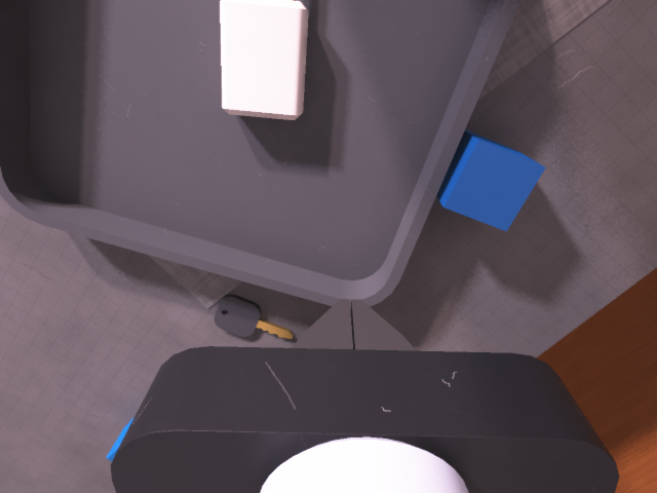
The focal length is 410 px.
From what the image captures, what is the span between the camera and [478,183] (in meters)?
0.168

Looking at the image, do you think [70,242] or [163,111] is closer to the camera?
[163,111]

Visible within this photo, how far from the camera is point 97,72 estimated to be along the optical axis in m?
0.182

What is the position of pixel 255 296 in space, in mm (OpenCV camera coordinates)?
(-41, 28, 231)

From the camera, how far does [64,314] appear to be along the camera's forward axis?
0.243m

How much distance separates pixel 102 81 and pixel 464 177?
0.162 meters

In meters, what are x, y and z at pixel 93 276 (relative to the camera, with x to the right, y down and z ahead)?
(-0.131, 0.017, 0.231)

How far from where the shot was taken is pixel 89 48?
0.178 meters

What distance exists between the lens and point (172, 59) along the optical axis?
0.178 m

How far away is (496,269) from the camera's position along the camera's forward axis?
216 mm

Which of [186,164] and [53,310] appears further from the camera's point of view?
[53,310]

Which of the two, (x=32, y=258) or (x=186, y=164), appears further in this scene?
(x=32, y=258)

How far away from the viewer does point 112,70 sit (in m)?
0.181

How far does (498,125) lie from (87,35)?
18.2 centimetres

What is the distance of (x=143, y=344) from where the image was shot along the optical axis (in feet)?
0.818

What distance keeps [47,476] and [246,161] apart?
0.955ft

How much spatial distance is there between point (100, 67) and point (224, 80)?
0.198 feet

